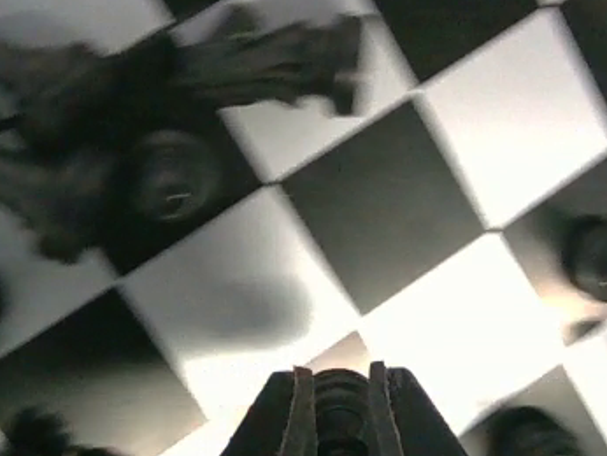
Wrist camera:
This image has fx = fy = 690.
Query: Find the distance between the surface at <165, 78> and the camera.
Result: 11.7 cm
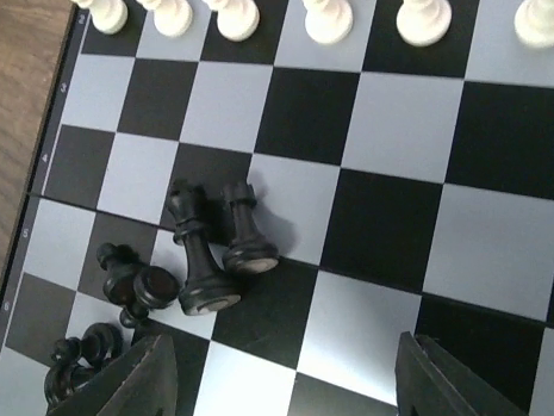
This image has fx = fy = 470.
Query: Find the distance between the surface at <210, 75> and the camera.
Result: 17.1 cm
